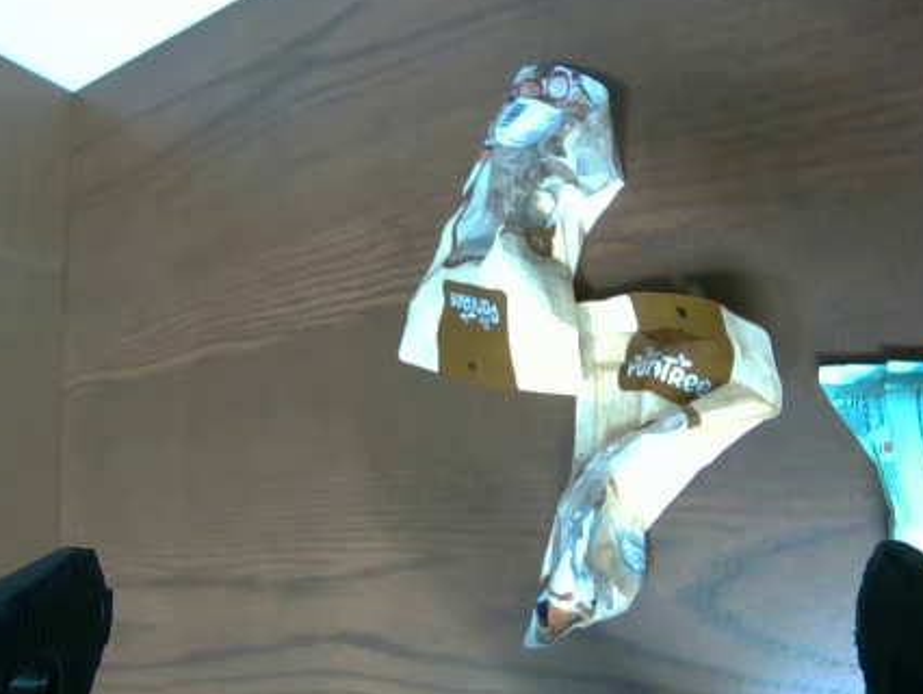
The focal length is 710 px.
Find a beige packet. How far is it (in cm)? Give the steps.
Position in the image: (492, 317)
Endpoints: (485, 382), (556, 66)
Size in pixels = √((556 - 485)² + (382 - 66)²) = 324 px
Physical size ≈ 21.9 cm
Distance = focal length × physical size / size in pixels = 710 × 21.9 / 324 = 48.0 cm
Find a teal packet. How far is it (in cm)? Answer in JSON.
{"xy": [913, 406], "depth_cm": 33.1}
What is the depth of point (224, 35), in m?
0.683
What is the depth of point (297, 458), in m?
0.555
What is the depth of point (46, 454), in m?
0.690
